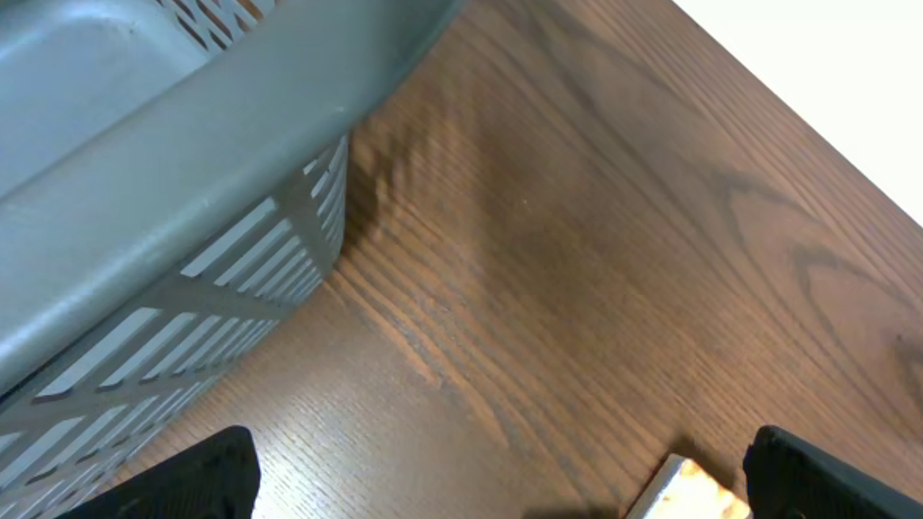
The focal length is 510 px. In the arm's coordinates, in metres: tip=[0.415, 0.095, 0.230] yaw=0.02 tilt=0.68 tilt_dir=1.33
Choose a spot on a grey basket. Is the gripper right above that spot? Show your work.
Grey basket: at (168, 220)
Going straight down, the gripper lands at: (417, 401)
Offset right in the image ≈ -0.054 m
Offset up in the image ≈ 0.037 m
Image right, in the arm's axes = (cos(yaw), sin(yaw)) = (cos(0.02), sin(0.02)) = (1.000, 0.020)
Image up, in the arm's axes = (-sin(yaw), cos(yaw)) = (-0.020, 1.000)
Move = offset right × image right + offset up × image up = -0.054 × (1.000, 0.020) + 0.037 × (-0.020, 1.000) = (-0.055, 0.036) m
Target = tip + move = (0.415, 0.095) + (-0.055, 0.036) = (0.360, 0.131) m
Length of the move = √((-0.055)² + 0.036²) = 0.066 m
Lined up (within 0.02 m)? 0.066 ≥ 0.02, so no
